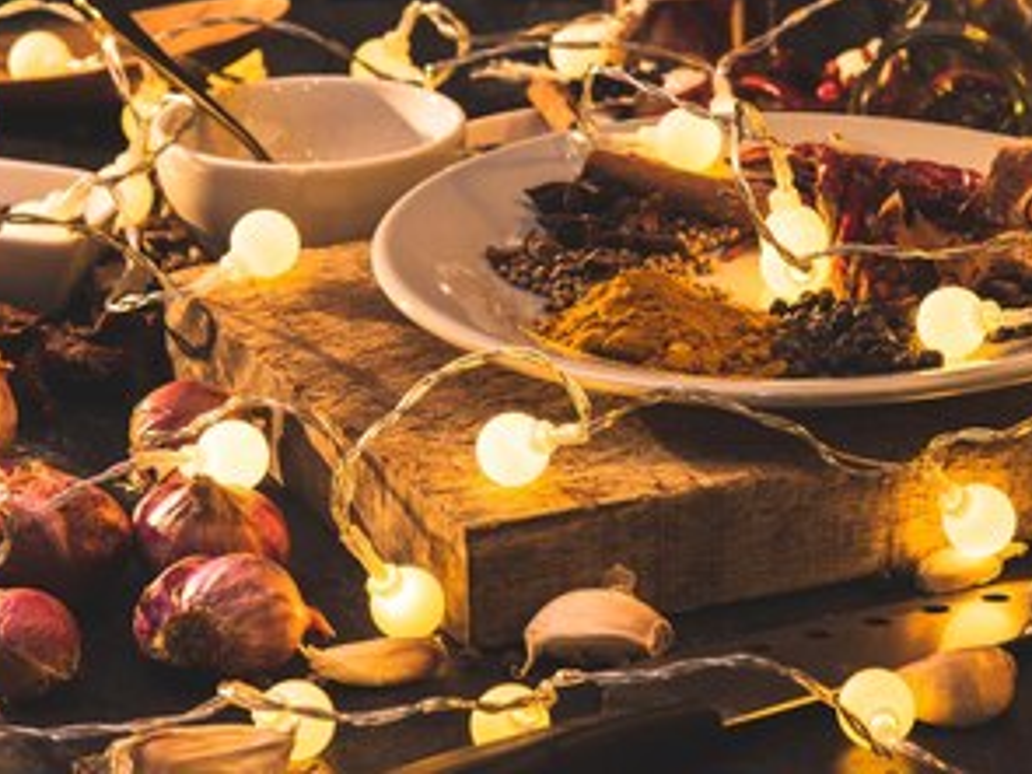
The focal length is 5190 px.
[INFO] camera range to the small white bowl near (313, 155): 57.6 in
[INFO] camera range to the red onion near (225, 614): 47.3 in
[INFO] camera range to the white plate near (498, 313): 52.3 in
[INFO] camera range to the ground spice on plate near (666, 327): 50.3 in
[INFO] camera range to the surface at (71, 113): 62.0 in
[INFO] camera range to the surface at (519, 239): 54.2 in
